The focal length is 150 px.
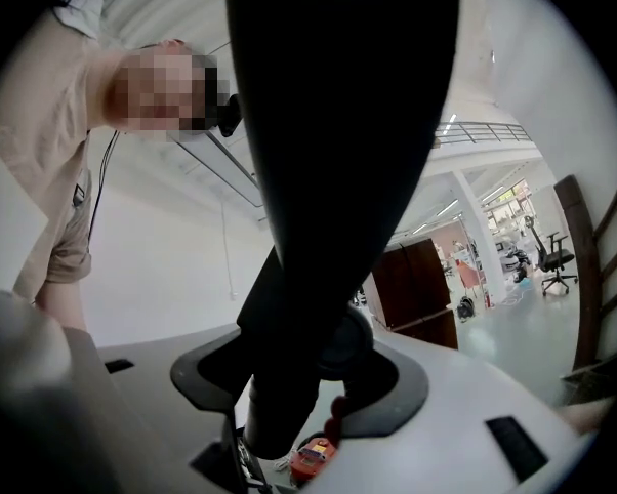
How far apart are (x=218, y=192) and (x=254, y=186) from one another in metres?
0.726

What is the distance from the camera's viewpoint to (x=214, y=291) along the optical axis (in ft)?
4.221

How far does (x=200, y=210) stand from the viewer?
1.368 metres

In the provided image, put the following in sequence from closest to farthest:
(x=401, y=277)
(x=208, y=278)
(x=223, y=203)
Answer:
(x=401, y=277)
(x=208, y=278)
(x=223, y=203)

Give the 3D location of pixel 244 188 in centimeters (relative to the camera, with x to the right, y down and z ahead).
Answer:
(-58.5, -54.6, 130.8)

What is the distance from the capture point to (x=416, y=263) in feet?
0.888

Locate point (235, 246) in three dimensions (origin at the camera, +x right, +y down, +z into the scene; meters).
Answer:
(-0.920, -0.008, 1.827)

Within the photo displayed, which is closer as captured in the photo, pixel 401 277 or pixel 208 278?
pixel 401 277

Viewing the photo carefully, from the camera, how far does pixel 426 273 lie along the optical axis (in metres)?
0.262

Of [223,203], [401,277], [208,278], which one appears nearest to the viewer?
[401,277]

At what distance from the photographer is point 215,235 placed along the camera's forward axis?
1526 millimetres

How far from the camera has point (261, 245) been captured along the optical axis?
257.1 centimetres

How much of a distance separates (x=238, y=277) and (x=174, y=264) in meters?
0.816

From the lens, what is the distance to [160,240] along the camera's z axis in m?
0.864

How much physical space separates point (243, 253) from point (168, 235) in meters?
1.056

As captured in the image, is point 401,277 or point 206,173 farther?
point 206,173

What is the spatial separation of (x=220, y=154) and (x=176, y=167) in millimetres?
722

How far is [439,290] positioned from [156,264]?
4.623ft

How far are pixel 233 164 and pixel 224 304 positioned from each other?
1.273 m

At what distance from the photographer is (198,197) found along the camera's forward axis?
1.375 meters

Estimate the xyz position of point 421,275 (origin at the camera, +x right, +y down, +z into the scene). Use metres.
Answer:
(0.221, 0.054, 0.263)

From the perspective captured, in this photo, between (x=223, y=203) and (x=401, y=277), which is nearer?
(x=401, y=277)

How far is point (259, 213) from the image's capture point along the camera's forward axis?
8.178 feet
